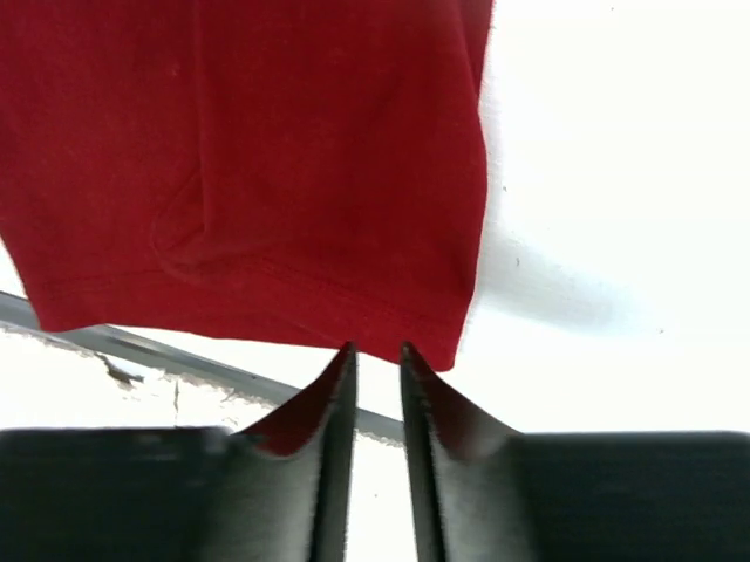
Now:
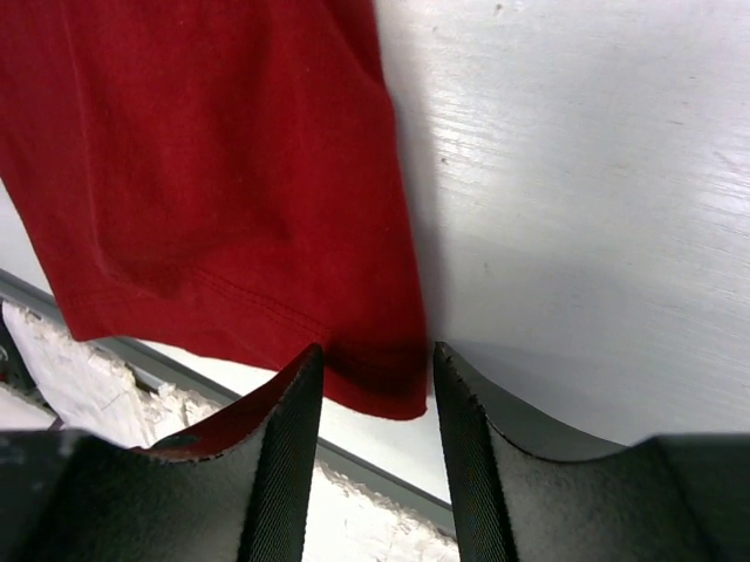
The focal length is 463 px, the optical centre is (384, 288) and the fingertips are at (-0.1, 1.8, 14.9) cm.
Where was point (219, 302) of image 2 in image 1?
[275, 287]
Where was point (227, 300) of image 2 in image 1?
[288, 285]
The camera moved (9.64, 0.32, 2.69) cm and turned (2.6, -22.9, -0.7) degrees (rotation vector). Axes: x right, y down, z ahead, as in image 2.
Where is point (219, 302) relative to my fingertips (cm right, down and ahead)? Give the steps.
Same point in image 1: (275, 287)
Lens distortion: small
Without the rotation = (275, 287) rotated by (-2.6, 22.9, 0.7) degrees = (463, 308)
Shift in x = 463 − 219 = 244 px
Pixels from centre = 463 − 384 = 79 px
Depth = (focal length × move right − pixels from centre × move ahead) / shift = (463 × 9.64 − 79 × 2.69) / 244 = (4463.32 − 212.51) / 244 = 4250.81 / 244 = 17.4 cm
Right of the camera = (x − centre x) × depth / focal length = (219 − 384) × 17.4 / 463 = -6.2 cm
Down from the camera = (y − centre y) × depth / focal length = (302 − 288) × 17.4 / 463 = 0.5 cm
Offset = (right, down, depth) − fingertips = (-6.2, 0.5, 17.4) − (-0.1, 1.8, 14.9) = (-6.1, -1.3, 2.5) cm
Between the fingers? no
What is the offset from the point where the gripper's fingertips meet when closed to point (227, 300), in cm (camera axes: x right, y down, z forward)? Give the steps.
Same point in image 1: (288, 285)
Lens distortion: small
Without the rotation = (288, 285) rotated by (-2.6, 22.9, 0.7) degrees = (475, 306)
Shift in x = 475 − 227 = 248 px
Pixels from centre = 475 − 384 = 91 px
Depth = (focal length × move right − pixels from centre × move ahead) / shift = (463 × 9.64 − 91 × 2.69) / 248 = (4463.32 − 244.79) / 248 = 4218.53 / 248 = 17.0 cm
Right of the camera = (x − centre x) × depth / focal length = (227 − 384) × 17.0 / 463 = -5.8 cm
Down from the camera = (y − centre y) × depth / focal length = (300 − 288) × 17.0 / 463 = 0.4 cm
Offset = (right, down, depth) − fingertips = (-5.8, 0.4, 17.0) − (-0.1, 1.8, 14.9) = (-5.7, -1.4, 2.1) cm
Between the fingers? no
